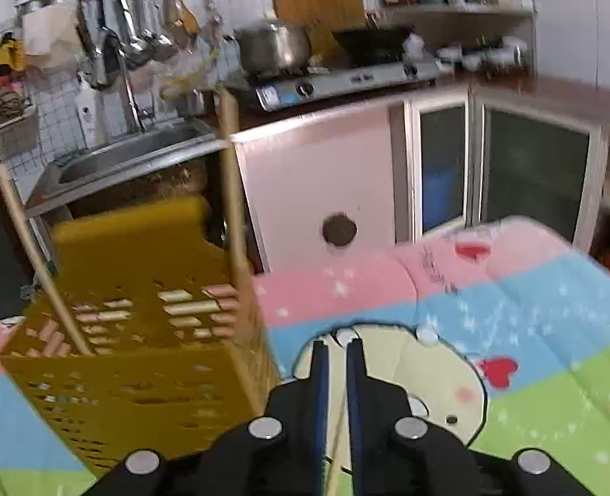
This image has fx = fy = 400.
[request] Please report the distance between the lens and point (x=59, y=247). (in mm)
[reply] Roughly 222 mm.
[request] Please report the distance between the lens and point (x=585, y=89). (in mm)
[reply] Roughly 1199 mm.
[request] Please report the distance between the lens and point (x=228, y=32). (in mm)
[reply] Roughly 1381 mm.
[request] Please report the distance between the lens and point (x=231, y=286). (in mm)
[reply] Roughly 237 mm.
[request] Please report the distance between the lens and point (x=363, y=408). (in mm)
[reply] Roughly 83 mm.
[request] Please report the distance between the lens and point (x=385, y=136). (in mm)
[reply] Roughly 1309 mm.
